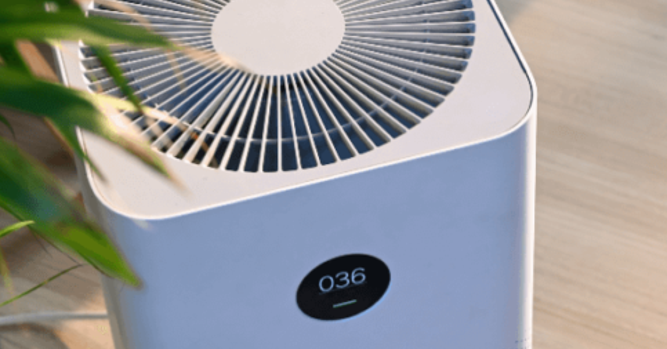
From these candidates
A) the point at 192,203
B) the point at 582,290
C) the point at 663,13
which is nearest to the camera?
the point at 192,203

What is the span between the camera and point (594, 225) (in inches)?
59.8

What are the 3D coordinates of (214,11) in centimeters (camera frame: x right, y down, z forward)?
(-8, -11, 79)

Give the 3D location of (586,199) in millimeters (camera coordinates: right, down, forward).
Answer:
(327, 33, 1545)

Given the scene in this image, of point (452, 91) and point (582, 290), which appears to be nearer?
point (452, 91)

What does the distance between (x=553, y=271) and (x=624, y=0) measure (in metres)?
0.52

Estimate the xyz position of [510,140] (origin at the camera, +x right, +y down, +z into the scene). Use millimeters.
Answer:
(107, -21, 727)

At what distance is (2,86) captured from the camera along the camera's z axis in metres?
0.43

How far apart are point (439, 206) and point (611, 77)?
3.27 ft

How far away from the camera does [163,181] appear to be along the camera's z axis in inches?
28.3

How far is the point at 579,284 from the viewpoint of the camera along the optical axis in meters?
1.46

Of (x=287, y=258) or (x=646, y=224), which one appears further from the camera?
(x=646, y=224)

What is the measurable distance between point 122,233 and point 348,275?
0.15 m

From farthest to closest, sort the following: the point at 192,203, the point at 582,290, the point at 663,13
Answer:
the point at 663,13, the point at 582,290, the point at 192,203

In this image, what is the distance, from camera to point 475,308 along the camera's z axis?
33.1 inches

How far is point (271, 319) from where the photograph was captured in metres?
0.78

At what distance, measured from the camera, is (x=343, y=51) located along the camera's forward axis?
30.4 inches

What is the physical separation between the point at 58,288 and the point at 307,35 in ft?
2.64

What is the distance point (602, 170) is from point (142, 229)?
3.23 ft

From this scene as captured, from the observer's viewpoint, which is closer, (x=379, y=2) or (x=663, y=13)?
(x=379, y=2)

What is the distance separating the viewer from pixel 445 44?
0.78 m

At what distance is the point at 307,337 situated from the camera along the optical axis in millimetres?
806

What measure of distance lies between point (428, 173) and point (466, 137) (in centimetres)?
3
